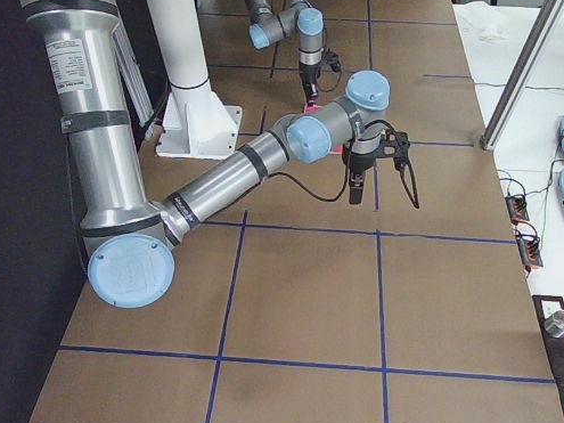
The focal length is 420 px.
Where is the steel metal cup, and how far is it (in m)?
(561, 324), 1.086 m
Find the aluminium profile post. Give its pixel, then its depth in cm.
(547, 25), 108.0 cm
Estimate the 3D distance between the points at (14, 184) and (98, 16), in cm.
57.3
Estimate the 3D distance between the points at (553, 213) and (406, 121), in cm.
58.8
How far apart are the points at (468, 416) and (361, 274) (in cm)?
42.7
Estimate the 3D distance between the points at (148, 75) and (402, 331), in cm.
106.2
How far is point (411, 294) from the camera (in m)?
1.12
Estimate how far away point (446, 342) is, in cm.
104.9
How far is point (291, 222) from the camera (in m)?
1.26
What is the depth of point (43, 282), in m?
1.10
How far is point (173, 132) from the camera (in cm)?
145.8
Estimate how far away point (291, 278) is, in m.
1.15
